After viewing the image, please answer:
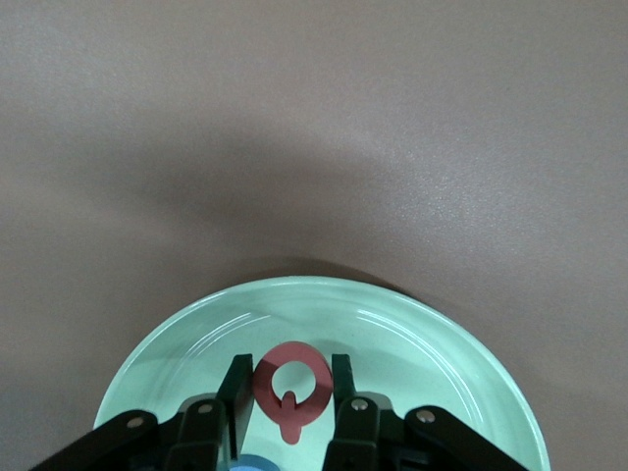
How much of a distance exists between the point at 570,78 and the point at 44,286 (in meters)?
0.256

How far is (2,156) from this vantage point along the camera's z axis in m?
0.176

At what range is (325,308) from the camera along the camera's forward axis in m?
0.170

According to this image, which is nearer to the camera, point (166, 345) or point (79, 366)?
point (166, 345)

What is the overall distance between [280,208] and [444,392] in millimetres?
113

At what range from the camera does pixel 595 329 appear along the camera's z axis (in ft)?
0.554

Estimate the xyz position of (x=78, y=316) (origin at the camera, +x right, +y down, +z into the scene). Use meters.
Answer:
(-0.117, 0.039, 0.185)

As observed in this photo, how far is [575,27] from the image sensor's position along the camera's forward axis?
153 millimetres

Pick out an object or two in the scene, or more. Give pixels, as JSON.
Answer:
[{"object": "pink-red letter", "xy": [290, 385]}]

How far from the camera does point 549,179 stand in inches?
6.36

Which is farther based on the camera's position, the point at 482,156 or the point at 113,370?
the point at 113,370

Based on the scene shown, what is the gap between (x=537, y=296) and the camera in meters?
0.169

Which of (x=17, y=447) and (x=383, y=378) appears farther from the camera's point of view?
(x=17, y=447)

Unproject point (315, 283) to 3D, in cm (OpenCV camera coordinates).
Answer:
(0.0, 1.8, 15.2)

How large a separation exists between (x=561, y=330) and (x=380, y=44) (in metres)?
0.149

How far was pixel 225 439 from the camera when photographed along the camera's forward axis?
0.108 metres

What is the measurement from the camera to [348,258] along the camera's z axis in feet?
0.565

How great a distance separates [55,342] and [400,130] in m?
0.195
